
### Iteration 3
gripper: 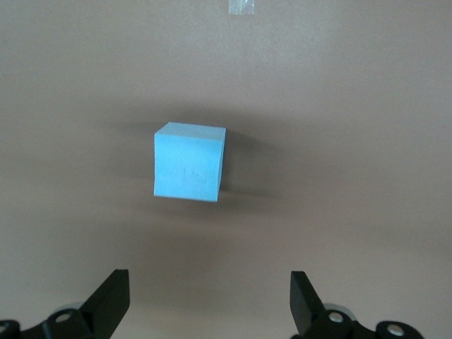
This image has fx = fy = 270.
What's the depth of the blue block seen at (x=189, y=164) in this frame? ~21.1 cm

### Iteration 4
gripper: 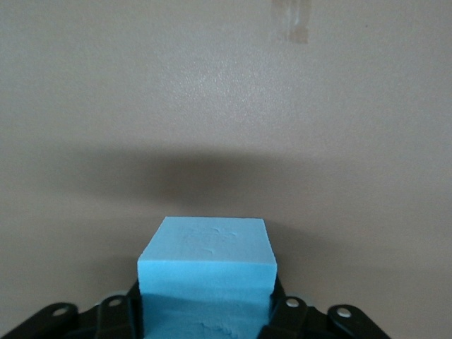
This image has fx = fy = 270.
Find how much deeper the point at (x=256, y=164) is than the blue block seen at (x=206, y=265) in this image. ~4.9 cm
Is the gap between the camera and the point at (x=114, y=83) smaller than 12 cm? No
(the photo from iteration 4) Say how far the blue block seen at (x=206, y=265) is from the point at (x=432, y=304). ~17.6 cm

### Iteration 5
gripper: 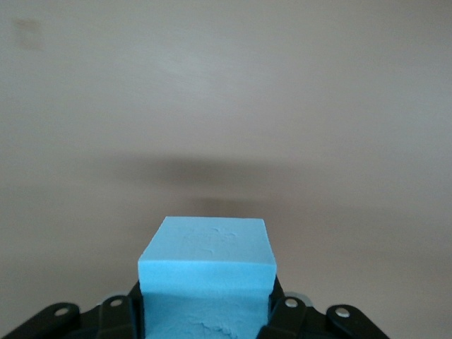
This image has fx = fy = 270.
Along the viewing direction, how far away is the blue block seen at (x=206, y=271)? ~11.8 cm

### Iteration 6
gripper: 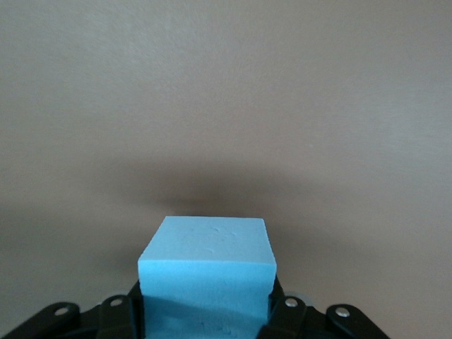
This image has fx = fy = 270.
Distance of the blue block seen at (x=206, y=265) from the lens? ~11.5 cm
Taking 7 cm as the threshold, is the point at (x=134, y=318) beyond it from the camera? Yes
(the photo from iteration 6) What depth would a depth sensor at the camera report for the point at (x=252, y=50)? ~18.2 cm
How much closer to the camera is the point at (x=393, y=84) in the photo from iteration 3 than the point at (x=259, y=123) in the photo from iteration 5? 5.0 cm

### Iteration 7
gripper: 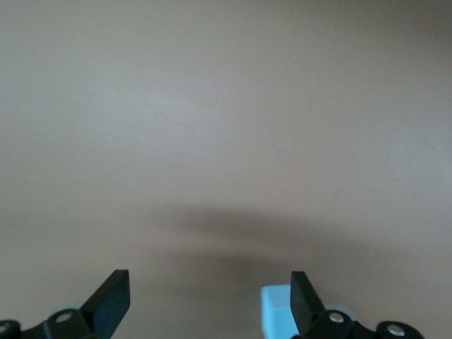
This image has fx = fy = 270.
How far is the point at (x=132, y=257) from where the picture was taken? ~34.6 cm
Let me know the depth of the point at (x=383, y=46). ~33.2 cm
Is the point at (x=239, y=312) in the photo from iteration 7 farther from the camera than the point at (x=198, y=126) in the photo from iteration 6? Yes
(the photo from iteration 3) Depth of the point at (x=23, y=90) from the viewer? ~26.9 cm
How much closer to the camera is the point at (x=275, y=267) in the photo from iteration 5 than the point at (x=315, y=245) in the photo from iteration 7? 22.6 cm
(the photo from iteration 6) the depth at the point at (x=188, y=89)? ~18.3 cm
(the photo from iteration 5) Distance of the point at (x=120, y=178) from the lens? ~31.1 cm
